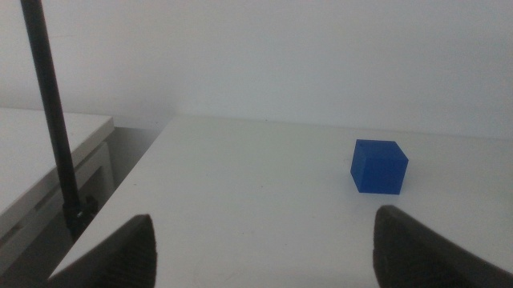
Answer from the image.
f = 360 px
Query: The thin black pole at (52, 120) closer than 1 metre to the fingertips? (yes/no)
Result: yes
